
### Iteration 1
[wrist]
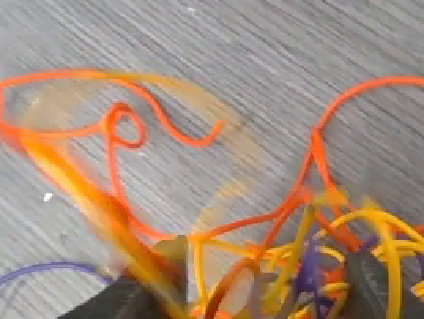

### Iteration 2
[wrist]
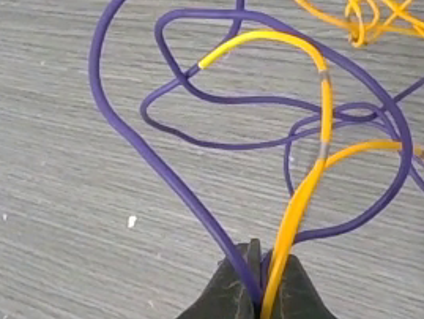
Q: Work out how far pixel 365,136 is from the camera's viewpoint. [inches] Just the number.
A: 9.9
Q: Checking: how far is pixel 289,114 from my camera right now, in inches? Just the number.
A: 10.6
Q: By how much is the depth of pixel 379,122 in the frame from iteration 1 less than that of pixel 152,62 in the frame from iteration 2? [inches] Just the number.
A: 4.2
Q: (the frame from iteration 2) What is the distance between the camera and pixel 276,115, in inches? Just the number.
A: 10.8
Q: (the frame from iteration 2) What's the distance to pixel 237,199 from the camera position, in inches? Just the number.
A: 11.0
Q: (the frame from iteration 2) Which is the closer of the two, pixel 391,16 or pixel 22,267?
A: pixel 391,16
